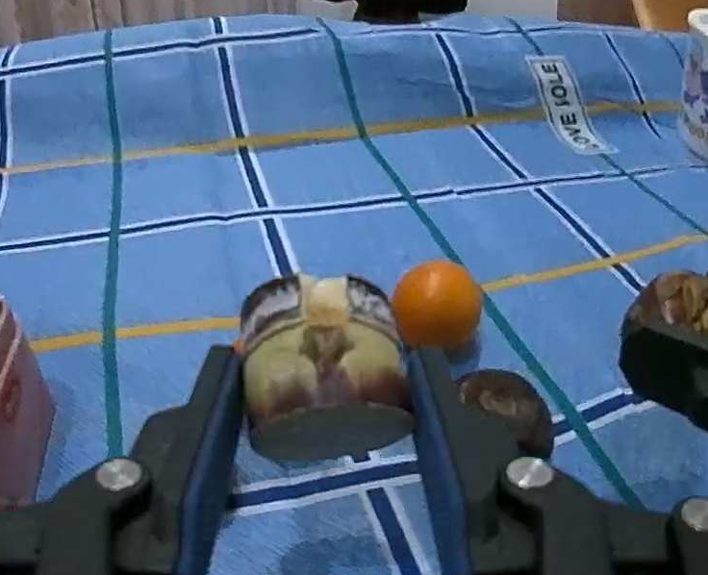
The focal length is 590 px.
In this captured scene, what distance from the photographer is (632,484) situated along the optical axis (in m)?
0.18

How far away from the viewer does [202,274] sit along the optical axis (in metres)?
0.26

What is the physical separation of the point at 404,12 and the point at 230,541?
2.02 meters

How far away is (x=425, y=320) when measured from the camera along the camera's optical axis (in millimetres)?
211

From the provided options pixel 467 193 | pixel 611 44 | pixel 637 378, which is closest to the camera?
pixel 637 378

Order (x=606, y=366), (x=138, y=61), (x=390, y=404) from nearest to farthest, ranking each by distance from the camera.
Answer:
(x=390, y=404)
(x=606, y=366)
(x=138, y=61)

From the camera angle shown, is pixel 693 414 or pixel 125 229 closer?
pixel 693 414

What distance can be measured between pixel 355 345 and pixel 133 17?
1642mm

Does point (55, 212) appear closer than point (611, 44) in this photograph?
Yes

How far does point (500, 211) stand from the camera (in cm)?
30.6

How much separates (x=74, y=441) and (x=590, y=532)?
0.17 metres

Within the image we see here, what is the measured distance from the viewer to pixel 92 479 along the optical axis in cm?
7.7

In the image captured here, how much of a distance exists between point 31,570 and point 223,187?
0.27 metres

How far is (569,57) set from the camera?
0.40 m

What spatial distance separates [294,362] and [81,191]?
256mm

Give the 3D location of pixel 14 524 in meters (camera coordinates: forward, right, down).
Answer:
(0.070, -0.048, 0.036)

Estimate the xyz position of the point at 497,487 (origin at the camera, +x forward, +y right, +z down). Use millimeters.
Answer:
(80, 21, 29)

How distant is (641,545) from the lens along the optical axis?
7.0 centimetres

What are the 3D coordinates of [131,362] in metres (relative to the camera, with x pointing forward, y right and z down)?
(0.210, -0.083, 0.030)

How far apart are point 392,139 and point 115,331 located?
21.7 centimetres

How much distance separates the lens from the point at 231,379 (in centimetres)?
10.7

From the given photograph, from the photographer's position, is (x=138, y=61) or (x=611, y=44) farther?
(x=611, y=44)

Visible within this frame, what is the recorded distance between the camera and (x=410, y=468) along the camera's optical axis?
0.18 metres
